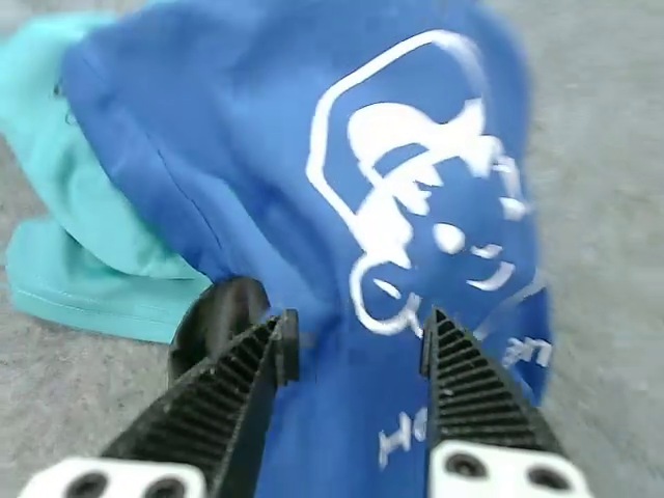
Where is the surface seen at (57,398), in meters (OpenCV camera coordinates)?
(-0.131, 0.077, 0.235)

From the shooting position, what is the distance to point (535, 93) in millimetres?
273

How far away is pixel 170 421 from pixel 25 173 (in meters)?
0.219

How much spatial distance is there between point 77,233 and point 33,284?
0.101ft

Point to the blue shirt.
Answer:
(415, 156)

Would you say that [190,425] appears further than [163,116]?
No

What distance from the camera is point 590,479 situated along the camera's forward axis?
251 millimetres

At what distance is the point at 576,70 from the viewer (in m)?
0.278

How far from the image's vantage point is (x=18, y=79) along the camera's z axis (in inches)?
8.93

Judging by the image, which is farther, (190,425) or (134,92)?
(134,92)

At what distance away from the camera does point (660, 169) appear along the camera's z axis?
0.275 m

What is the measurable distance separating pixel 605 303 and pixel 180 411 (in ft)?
0.832

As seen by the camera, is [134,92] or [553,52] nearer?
[134,92]

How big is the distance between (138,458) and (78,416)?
7.35 inches

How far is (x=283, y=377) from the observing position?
12.2 cm

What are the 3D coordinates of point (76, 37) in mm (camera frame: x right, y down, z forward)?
(-119, -100, 229)

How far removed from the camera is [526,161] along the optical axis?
267 millimetres

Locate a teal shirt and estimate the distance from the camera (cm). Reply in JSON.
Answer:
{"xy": [73, 239], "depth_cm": 22.6}

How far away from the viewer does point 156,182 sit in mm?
217
